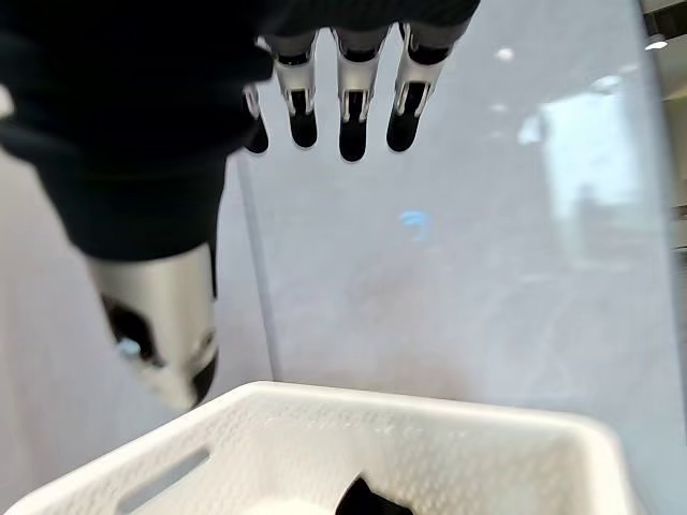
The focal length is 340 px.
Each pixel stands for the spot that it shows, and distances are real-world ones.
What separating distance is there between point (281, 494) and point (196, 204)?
1.445 feet

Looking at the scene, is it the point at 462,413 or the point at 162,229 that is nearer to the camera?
the point at 162,229

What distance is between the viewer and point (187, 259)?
0.090 m

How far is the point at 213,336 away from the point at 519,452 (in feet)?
1.000

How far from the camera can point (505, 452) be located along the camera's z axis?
30.1 centimetres

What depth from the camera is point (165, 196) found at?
0.207ft

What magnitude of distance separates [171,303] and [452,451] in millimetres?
319

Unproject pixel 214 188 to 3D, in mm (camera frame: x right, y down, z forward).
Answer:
(-24, -18, 72)

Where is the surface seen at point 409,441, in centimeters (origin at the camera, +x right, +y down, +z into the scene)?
(8.4, 16.7, 33.9)

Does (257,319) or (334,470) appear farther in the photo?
(257,319)

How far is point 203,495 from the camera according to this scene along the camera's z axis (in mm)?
357

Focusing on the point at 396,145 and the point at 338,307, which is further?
the point at 338,307

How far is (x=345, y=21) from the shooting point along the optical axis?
0.287ft

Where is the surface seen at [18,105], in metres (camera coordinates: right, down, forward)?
(-0.048, -0.026, 0.052)

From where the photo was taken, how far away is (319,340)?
61.0 cm

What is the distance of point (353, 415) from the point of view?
0.368 meters

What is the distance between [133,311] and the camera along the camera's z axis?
0.316 ft

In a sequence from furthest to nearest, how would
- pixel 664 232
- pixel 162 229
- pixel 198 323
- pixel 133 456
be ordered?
1. pixel 664 232
2. pixel 133 456
3. pixel 198 323
4. pixel 162 229

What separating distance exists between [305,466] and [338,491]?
0.047 meters

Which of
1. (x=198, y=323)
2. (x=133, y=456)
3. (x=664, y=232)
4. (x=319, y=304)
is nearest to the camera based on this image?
(x=198, y=323)

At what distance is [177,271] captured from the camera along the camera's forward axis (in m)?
0.093

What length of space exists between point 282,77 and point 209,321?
0.424 ft

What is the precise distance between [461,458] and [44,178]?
364 millimetres
